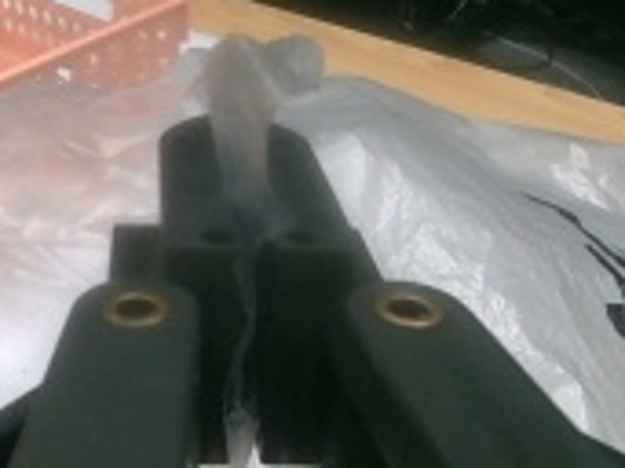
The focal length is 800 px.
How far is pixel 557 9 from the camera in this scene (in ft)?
6.377

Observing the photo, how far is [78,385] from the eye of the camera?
2.39 inches

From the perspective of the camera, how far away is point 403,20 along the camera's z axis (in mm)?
1847

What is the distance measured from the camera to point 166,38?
376mm

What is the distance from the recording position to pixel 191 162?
0.098m

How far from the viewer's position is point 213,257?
7.9 centimetres

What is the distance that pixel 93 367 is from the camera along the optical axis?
63 mm

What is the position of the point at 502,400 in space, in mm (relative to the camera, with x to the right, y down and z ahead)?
(14, 12, 65)

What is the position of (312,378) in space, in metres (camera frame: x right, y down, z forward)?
(0.000, 0.014, 0.083)

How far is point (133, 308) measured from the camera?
7.2 centimetres
